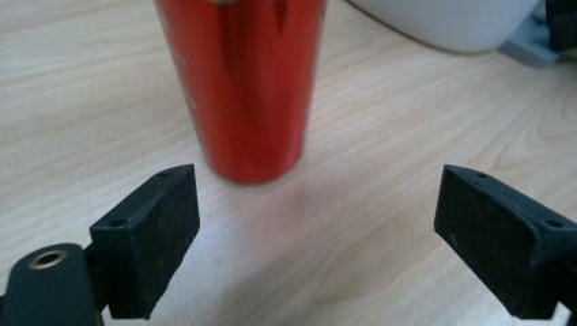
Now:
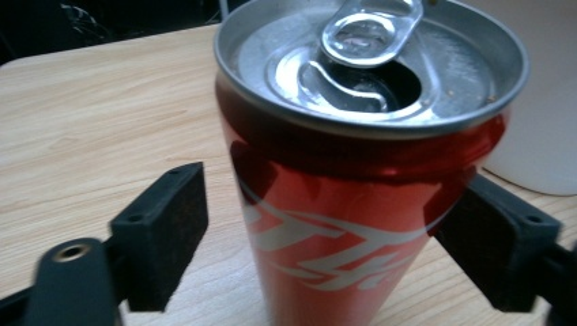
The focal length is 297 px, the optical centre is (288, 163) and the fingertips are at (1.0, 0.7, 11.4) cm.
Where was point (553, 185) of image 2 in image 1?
[470, 41]
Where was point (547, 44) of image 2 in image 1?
out of view
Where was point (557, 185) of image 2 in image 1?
[475, 41]
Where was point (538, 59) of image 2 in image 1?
out of view
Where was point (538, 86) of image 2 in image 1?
out of view
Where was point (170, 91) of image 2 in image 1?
out of view
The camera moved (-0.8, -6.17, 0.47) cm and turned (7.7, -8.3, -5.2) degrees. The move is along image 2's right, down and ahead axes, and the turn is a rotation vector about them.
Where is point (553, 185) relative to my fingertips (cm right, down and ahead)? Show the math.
Match in image 1: (470, 41)
Lens distortion: small
With the camera's turn undone = (470, 41) rotated by (-7.7, 8.3, 5.2) degrees = (535, 95)
Disparity in y = 95 − 185 = -90 px
Pixels from centre = 95 − 163 = -68 px
Depth = (focal length × move down − pixels from centre × move ahead) / disparity = (297 × (-6.17) − (-68) × 0.47) / (-90) = (-1832.49 − (-31.96)) / (-90) = -1800.53 / (-90) = 20.0 cm
Right of the camera ≈ 18.0 cm
Down from the camera ≈ 1.5 cm
From the fingertips = (right, down, depth) − fingertips = (18.0, 1.5, 20.0) − (1.0, 0.7, 11.4) = (17.0, 0.8, 8.6) cm
Between the fingers? no
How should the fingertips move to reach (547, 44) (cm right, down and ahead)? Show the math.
Match in image 1: out of view, so can't triangulate
Estimated depth ≈ 15.1 cm
Right of the camera = (x − centre x) × depth / focal length = (547 − 288) × 15.1 / 297 = 13.2 cm
Down from the camera = (y − centre y) × depth / focal length = (44 − 163) × 15.1 / 297 = -6.1 cm
From the fingertips = (right, down, depth) − fingertips = (13.2, -6.1, 15.1) − (1.0, 0.7, 11.4) = (12.2, -6.8, 3.7) cm
Between the fingers? no
